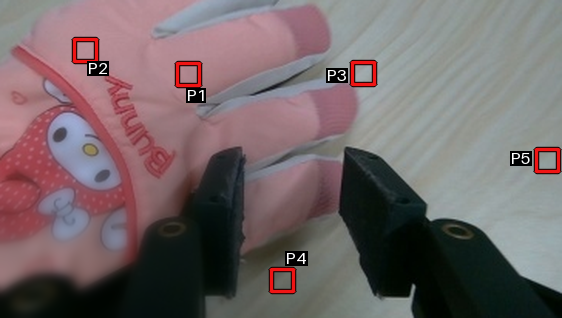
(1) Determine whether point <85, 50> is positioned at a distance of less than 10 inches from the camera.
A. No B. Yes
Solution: B
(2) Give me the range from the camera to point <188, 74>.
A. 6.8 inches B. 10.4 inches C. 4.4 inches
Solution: C
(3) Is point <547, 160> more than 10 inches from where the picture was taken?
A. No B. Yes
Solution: A
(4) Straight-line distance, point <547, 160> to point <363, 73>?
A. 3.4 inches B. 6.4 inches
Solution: A
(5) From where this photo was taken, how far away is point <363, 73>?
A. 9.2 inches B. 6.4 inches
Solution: B
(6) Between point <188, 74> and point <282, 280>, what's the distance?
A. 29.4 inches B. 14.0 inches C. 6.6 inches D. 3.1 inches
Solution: D
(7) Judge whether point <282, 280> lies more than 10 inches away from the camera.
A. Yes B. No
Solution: B
